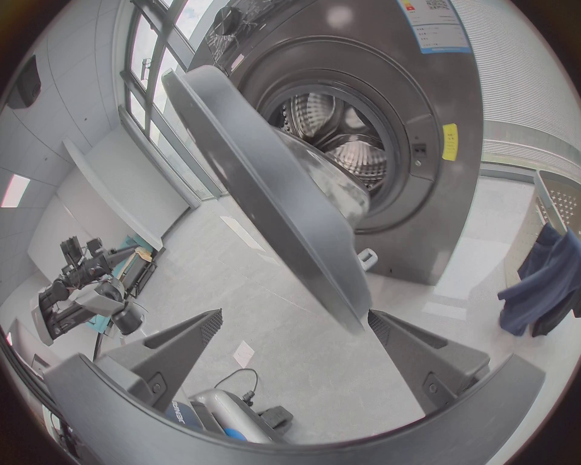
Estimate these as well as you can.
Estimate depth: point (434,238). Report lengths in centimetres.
Around 26.9 cm
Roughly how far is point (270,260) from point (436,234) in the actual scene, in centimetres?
Around 77.6 cm
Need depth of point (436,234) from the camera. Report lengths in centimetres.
Around 26.2 cm
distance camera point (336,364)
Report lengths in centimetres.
Around 39.8 cm
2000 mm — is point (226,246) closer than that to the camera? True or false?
True
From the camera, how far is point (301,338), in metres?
Around 0.514 m
